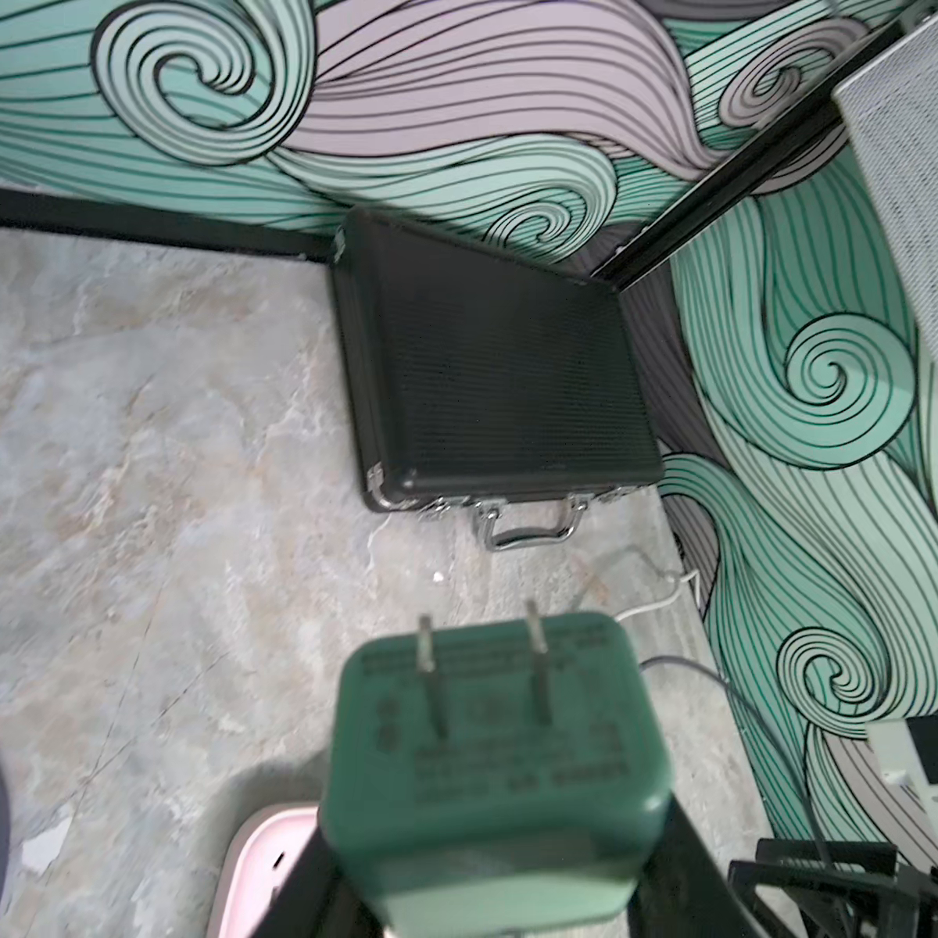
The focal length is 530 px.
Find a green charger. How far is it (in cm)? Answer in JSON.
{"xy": [488, 755], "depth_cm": 6.4}
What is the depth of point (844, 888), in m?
0.266
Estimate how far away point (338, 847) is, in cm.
6.1
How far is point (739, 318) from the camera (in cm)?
58.0
